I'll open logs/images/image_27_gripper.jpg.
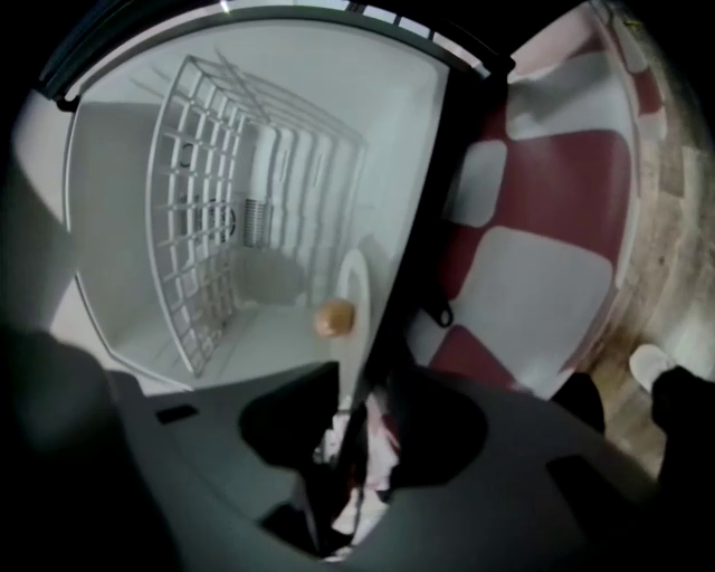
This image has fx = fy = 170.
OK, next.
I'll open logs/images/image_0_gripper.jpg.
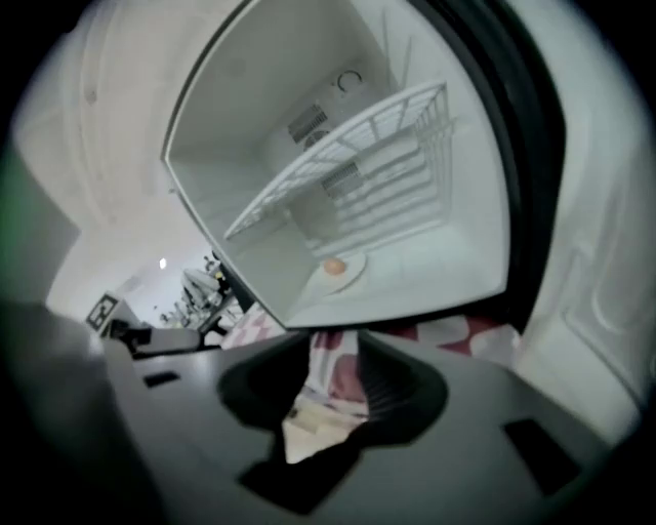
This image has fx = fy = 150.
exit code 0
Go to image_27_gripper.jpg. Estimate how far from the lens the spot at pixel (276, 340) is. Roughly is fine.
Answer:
Around 26 centimetres.
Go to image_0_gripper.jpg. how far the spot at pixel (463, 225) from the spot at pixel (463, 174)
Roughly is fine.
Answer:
Around 9 centimetres.
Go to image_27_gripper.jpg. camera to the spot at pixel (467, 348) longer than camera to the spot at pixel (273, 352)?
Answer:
No.
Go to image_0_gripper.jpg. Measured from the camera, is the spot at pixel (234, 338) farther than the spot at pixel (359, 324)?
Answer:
Yes.
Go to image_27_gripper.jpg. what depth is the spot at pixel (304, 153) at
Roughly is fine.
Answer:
Around 23 centimetres.
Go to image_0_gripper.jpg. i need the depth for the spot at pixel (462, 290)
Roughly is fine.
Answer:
Around 15 centimetres.
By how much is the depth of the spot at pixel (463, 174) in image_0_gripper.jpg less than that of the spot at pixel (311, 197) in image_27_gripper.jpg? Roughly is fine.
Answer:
13 centimetres.
